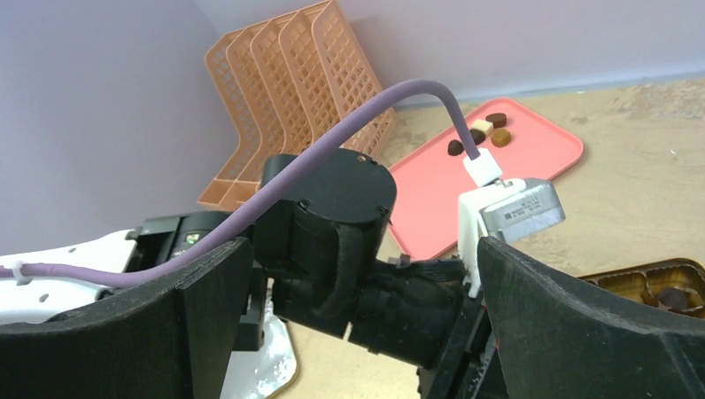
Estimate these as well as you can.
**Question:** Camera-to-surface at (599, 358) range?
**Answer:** Around 69 mm.

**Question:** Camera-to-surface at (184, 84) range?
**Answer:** Around 870 mm.

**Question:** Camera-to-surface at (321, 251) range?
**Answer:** Around 189 mm.

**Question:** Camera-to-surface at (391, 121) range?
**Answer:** Around 801 mm.

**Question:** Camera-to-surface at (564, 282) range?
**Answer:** Around 93 mm.

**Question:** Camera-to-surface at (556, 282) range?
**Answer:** Around 93 mm.

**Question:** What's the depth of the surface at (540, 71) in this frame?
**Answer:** 654 mm.

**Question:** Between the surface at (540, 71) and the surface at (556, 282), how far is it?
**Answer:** Straight line: 670 mm.

